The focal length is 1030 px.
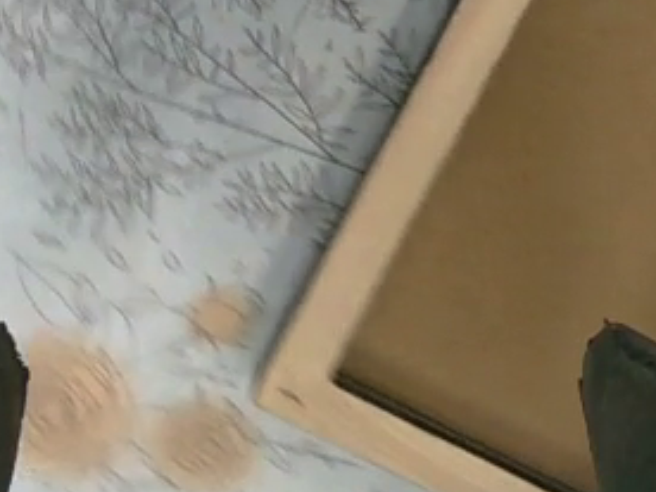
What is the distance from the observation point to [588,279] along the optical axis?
0.280 metres

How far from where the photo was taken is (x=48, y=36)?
10.66 inches

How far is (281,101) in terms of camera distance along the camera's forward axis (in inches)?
10.85

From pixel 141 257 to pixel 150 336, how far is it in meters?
0.022

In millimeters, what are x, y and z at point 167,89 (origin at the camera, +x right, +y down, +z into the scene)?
(-43, -42, 274)

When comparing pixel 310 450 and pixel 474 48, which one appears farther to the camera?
pixel 310 450

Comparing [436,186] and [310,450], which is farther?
[310,450]

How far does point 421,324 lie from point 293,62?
78 millimetres

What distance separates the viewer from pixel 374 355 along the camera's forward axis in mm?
274

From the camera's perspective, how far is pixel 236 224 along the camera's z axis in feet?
0.921

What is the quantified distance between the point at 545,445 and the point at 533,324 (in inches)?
1.36

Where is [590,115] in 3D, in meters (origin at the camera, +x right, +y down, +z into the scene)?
(0.070, -0.035, 0.275)

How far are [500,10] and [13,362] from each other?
163mm

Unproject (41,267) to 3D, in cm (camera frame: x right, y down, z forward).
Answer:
(-7.9, 0.6, 28.1)

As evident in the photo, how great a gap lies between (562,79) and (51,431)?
171 mm

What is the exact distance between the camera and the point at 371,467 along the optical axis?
0.295 m

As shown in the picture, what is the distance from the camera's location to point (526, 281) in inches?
10.92

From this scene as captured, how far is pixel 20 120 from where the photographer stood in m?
0.274

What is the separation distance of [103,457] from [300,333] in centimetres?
6.9

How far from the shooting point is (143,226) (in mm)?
280
